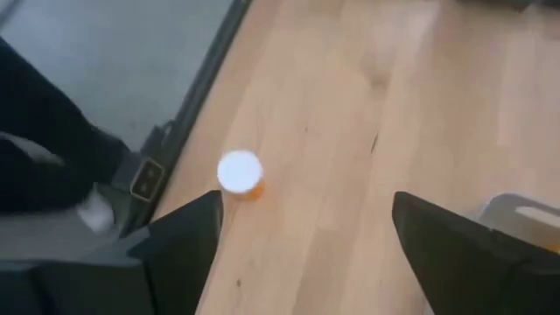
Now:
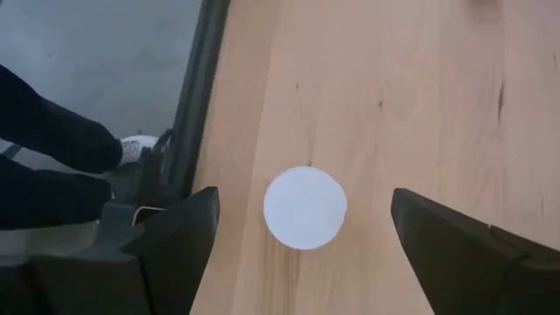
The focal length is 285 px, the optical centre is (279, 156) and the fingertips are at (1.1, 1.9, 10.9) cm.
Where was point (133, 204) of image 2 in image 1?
[141, 154]
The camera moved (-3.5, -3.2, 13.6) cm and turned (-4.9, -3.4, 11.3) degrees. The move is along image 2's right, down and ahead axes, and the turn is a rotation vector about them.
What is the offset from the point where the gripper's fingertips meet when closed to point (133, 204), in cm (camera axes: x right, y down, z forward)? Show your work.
In image 1: (141, 154)
Lens distortion: small
Without the rotation = (141, 154) rotated by (4.9, 3.4, -11.3) degrees = (161, 155)
Parallax in y = 155 − 204 = -49 px
Pixels from centre = 155 − 156 = -1 px
Depth = (focal length × move down − pixels from centre × move ahead) / parallax = (285 × (-3.2) − (-1) × 13.6) / (-49) = (-912 − (-13.6)) / (-49) = -898.4 / (-49) = 18.3 cm
Right of the camera = (x − centre x) × depth / focal length = (133 − 279) × 18.3 / 285 = -9.4 cm
Down from the camera = (y − centre y) × depth / focal length = (204 − 156) × 18.3 / 285 = 3.1 cm
Offset = (right, down, depth) − fingertips = (-9.4, 3.1, 18.3) − (1.1, 1.9, 10.9) = (-10.5, 1.2, 7.4) cm
Between the fingers? no
